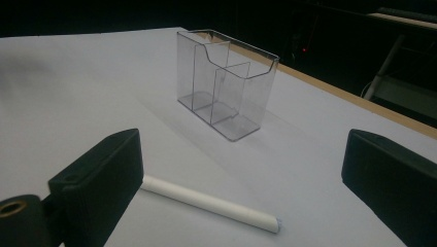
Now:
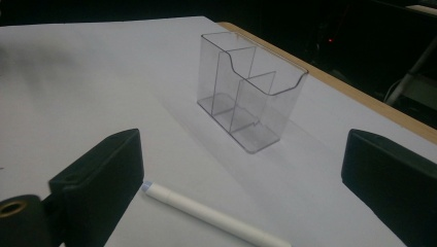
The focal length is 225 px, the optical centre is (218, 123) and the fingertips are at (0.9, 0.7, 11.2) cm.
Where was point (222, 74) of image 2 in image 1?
[199, 67]
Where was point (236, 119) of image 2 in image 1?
[216, 113]
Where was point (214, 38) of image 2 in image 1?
[190, 34]
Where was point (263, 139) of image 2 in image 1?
[243, 128]
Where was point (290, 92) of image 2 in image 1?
[264, 77]
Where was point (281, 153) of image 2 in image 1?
[263, 140]
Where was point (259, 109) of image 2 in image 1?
[237, 102]
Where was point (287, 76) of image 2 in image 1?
[260, 65]
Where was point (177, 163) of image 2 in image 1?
[160, 154]
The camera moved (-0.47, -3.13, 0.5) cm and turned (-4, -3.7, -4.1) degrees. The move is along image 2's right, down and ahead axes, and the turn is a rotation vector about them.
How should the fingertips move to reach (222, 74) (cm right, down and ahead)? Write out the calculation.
Same point in image 1: (199, 67)
Lens distortion: small
With the camera's turn undone = (199, 67) rotated by (4, 3.7, 4.1) degrees = (218, 49)
Disparity in y = 49 - 74 = -25 px
Pixels from centre = 49 - 123 = -74 px
Depth = (focal length * move down - pixels from centre * move ahead) / disparity = (225 * (-3.13) - (-74) * 0.5) / (-25) = (-704.25 - (-37)) / (-25) = -667.25 / (-25) = 26.7 cm
Right of the camera = (x - centre x) * depth / focal length = (222 - 218) * 26.7 / 225 = 0.5 cm
Down from the camera = (y - centre y) * depth / focal length = (74 - 123) * 26.7 / 225 = -5.8 cm
From the fingertips = (right, down, depth) - fingertips = (0.5, -5.8, 26.7) - (0.9, 0.7, 11.2) = (-0.4, -6.5, 15.5) cm
Between the fingers? no
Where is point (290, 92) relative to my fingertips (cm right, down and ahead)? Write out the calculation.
Same point in image 1: (264, 77)
Lens distortion: small
With the camera's turn undone = (264, 77) rotated by (4, 3.7, 4.1) degrees = (284, 64)
Disparity in y = 64 - 92 = -28 px
Pixels from centre = 64 - 123 = -59 px
Depth = (focal length * move down - pixels from centre * move ahead) / disparity = (225 * (-3.13) - (-59) * 0.5) / (-28) = (-704.25 - (-29.5)) / (-28) = -674.75 / (-28) = 24.1 cm
Right of the camera = (x - centre x) * depth / focal length = (290 - 218) * 24.1 / 225 = 7.7 cm
Down from the camera = (y - centre y) * depth / focal length = (92 - 123) * 24.1 / 225 = -3.3 cm
From the fingertips = (right, down, depth) - fingertips = (7.7, -3.3, 24.1) - (0.9, 0.7, 11.2) = (6.8, -4.0, 12.9) cm
Between the fingers? no
